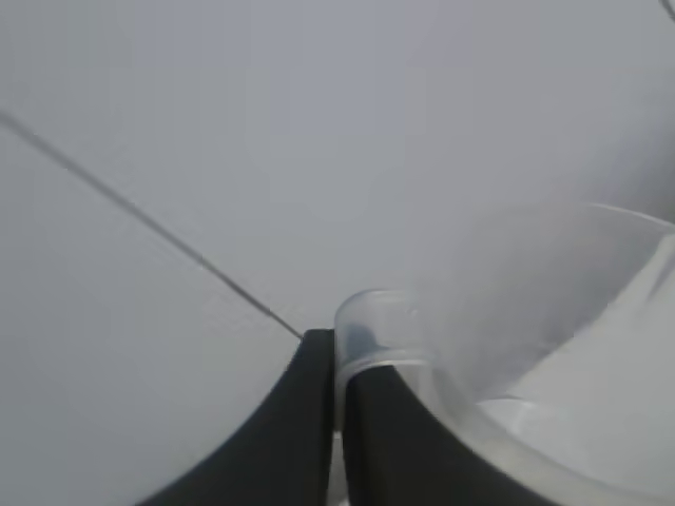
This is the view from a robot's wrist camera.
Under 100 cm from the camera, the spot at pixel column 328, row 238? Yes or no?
yes

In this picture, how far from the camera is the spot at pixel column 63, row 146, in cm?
41 cm

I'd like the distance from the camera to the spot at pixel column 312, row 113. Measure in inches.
17 in

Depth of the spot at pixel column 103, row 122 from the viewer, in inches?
16 in

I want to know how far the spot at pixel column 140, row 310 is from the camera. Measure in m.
0.46 m

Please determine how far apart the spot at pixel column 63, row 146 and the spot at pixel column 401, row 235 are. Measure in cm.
27 cm

